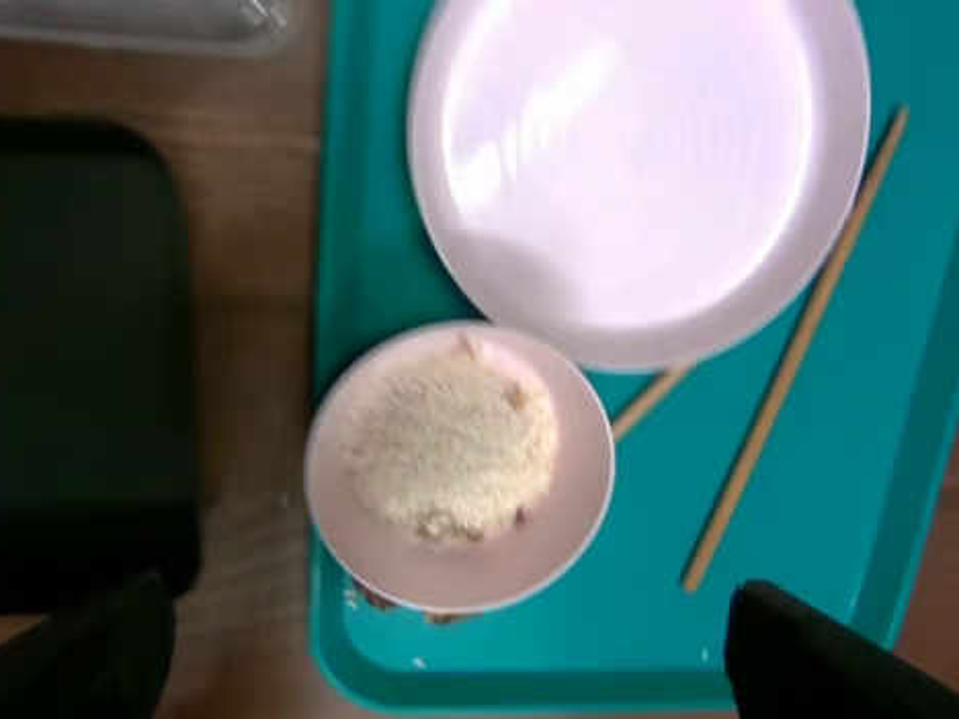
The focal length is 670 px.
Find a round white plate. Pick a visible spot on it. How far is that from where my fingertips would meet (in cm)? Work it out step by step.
Where the fingertips would meet: pixel (446, 605), depth ≈ 9.5 cm
Round white plate: pixel (640, 130), depth ≈ 27.6 cm
Ahead = object depth - fingertip depth = 27.6 - 9.5 = 18.1 cm
Right of the fingertips ≈ 7.9 cm
Down from the fingertips ≈ -13.4 cm
Total distance = √(ahead² + right² + down²) = √(18.1² + 7.9² + (-13.4)²) = 23.9 cm
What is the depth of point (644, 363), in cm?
28.7
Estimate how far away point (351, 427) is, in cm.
28.4
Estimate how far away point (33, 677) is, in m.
0.07
